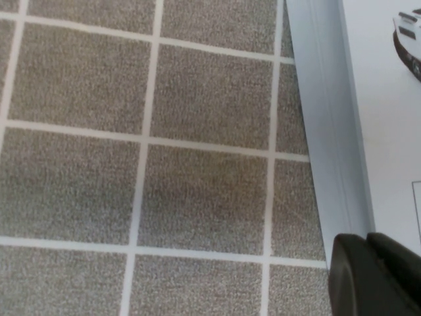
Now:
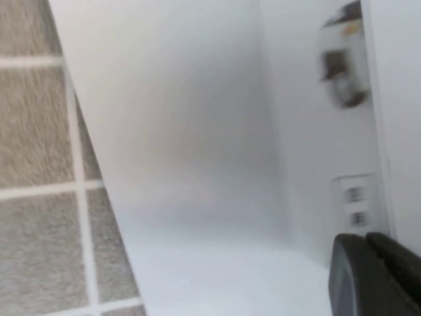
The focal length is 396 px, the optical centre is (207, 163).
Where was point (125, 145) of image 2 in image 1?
[313, 41]
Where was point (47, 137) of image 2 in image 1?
[259, 19]
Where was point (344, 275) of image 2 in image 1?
on the gripper
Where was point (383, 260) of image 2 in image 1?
on the gripper
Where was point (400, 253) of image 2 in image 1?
on the gripper
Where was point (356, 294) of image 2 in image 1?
on the gripper
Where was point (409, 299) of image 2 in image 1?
on the gripper
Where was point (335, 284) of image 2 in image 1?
on the gripper
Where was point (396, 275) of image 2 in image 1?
on the gripper
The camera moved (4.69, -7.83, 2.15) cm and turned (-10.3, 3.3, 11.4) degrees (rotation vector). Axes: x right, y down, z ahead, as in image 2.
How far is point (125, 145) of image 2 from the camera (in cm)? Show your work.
In image 1: (313, 41)
Lens distortion: small
Corrected for the turn = (313, 41) rotated by (10.3, -3.3, -11.4) degrees = (261, -58)
Shift in y = -58 - 145 = -203 px
Pixels from centre = -58 - 163 = -221 px
Depth = (focal length * move down - pixels from centre * move ahead) / shift = (396 * (-7.83) - (-221) * 2.15) / (-203) = (-3100.68 - (-475.15)) / (-203) = -2625.53 / (-203) = 12.9 cm
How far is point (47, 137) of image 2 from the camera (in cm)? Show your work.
In image 1: (259, 19)
Lens distortion: small
Corrected for the turn = (259, 19) rotated by (10.3, -3.3, -11.4) degrees = (200, -73)
Shift in y = -73 - 137 = -210 px
Pixels from centre = -73 - 163 = -236 px
Depth = (focal length * move down - pixels from centre * move ahead) / shift = (396 * (-7.83) - (-236) * 2.15) / (-210) = (-3100.68 - (-507.4)) / (-210) = -2593.28 / (-210) = 12.3 cm
